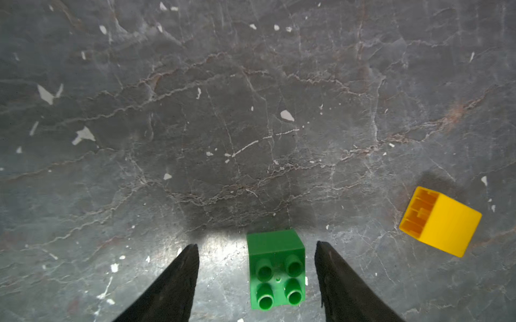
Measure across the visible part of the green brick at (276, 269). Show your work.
Actual span ≈ 2.8 cm
Edge pixels: (249, 271), (304, 268)
Apparent span = √((304 − 249)² + (271 − 268)²) = 55 px
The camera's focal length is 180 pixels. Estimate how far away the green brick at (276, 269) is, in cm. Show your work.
Depth = focal length × actual span / apparent span = 180 × 2.8 / 55 = 9.2 cm
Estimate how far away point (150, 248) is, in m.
0.105
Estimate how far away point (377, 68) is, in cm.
11.2
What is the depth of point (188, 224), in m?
0.107
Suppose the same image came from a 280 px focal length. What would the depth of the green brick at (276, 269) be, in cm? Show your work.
Depth = focal length × actual span / apparent span = 280 × 2.8 / 55 = 14.3 cm
